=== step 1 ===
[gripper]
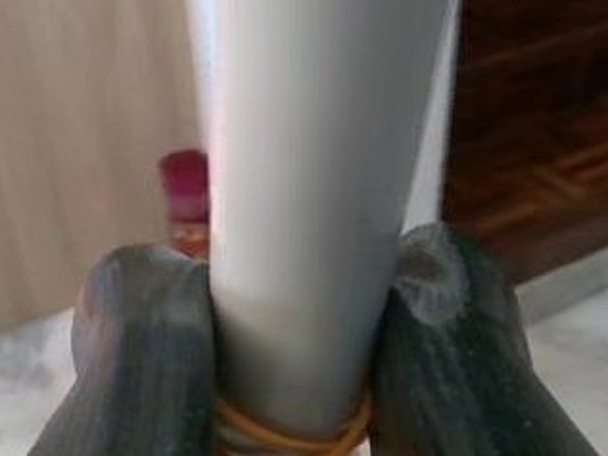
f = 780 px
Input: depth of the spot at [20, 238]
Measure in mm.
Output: 1236 mm
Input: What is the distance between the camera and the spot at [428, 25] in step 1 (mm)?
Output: 69 mm
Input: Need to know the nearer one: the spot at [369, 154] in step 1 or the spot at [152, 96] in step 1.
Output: the spot at [369, 154] in step 1
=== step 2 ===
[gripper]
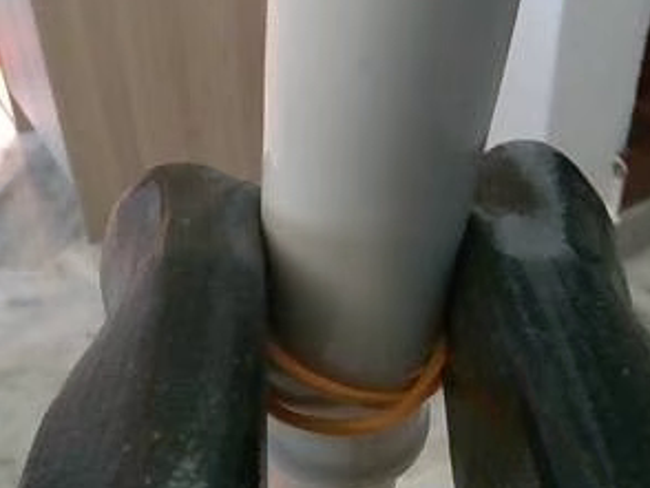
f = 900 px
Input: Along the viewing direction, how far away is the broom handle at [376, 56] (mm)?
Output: 69 mm
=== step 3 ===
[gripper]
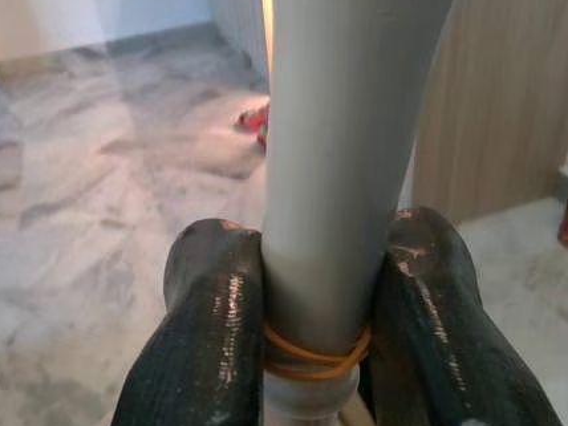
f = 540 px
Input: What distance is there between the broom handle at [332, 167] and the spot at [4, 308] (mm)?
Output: 1361 mm
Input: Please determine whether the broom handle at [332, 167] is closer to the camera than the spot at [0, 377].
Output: yes
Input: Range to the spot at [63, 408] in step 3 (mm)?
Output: 1012 mm
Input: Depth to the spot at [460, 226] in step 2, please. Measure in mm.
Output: 85 mm
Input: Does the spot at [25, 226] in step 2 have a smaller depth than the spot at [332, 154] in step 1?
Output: no
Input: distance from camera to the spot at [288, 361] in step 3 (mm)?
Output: 85 mm
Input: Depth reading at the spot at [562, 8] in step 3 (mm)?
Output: 1119 mm
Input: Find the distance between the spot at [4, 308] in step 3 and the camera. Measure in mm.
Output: 1243 mm
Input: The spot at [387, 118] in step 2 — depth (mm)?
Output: 73 mm
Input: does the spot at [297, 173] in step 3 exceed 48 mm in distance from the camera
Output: yes
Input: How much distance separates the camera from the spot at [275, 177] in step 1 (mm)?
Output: 71 mm
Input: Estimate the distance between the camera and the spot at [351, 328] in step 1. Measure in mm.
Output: 82 mm
